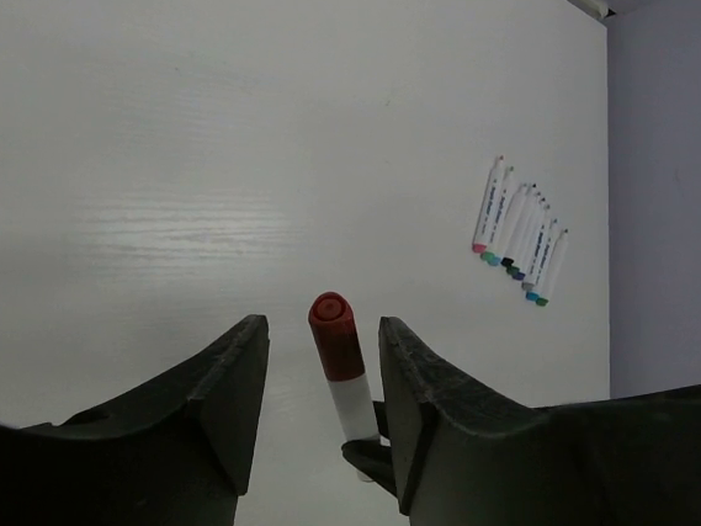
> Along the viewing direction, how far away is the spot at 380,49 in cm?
It's about 40.4 cm away.
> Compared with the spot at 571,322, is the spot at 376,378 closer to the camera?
yes
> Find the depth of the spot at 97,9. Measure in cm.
Its depth is about 26.2 cm.
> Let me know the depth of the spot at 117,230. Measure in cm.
Somewhere near 26.9 cm.
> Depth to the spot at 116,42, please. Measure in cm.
That's 26.9 cm.
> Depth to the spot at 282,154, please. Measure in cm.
It's roughly 34.1 cm from the lens.
